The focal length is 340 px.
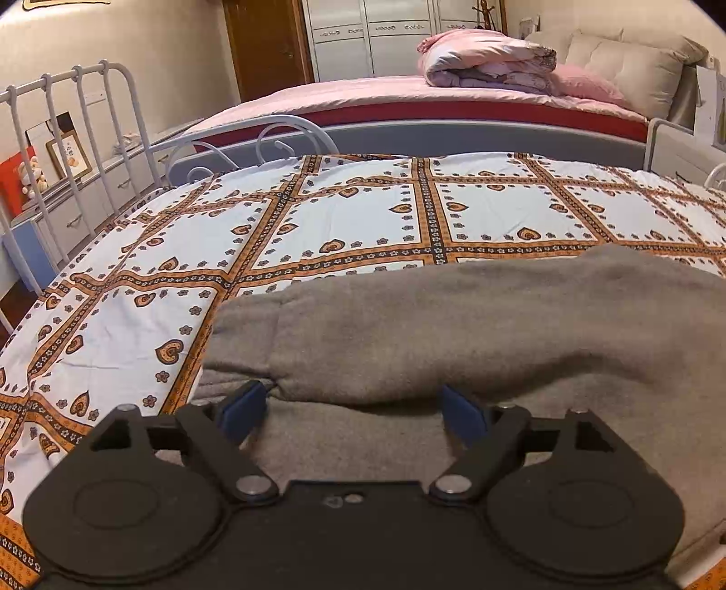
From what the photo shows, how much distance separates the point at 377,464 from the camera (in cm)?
13.5

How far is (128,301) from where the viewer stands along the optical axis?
0.975 ft

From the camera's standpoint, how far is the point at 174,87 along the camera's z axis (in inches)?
91.59

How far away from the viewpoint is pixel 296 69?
10.279 feet

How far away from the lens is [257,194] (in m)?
0.47

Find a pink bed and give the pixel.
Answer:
(363,91)

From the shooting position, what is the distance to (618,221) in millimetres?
316

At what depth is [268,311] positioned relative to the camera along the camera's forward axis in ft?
0.63

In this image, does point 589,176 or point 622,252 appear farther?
point 589,176

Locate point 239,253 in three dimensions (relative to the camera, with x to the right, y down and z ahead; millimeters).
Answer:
(-124, -61, 348)

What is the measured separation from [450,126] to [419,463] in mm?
1068

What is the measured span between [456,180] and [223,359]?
0.40 m

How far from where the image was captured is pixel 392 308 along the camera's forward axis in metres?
0.20

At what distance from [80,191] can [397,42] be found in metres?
3.27

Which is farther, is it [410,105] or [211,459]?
[410,105]

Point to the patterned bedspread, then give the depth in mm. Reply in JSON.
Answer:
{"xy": [318, 227], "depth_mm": 363}

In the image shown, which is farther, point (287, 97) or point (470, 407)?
point (287, 97)

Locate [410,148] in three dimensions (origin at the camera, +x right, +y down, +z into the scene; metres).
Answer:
(0.182, -0.517, 0.990)

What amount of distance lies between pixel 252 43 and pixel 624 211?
429.4cm

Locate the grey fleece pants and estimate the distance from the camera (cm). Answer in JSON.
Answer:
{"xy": [454, 327], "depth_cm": 18.2}
